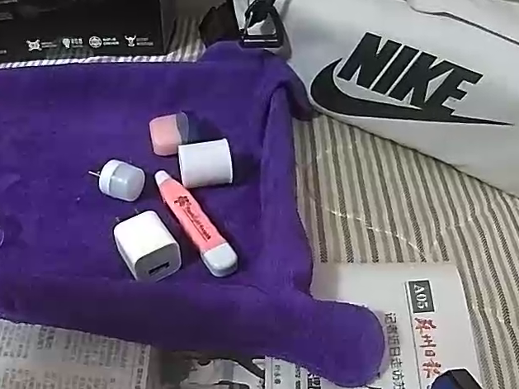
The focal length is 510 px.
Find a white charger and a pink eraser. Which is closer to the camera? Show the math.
White charger: at (147, 246), depth ≈ 26.8 cm
Pink eraser: at (170, 130), depth ≈ 34.3 cm
Depths: 26.8 < 34.3
Answer: white charger
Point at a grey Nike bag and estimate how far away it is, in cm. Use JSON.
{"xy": [467, 27], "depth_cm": 27.4}
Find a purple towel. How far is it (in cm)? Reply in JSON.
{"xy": [54, 135], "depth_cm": 37.4}
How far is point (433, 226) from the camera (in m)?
0.309
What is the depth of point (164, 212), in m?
0.317
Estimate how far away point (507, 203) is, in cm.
32.3
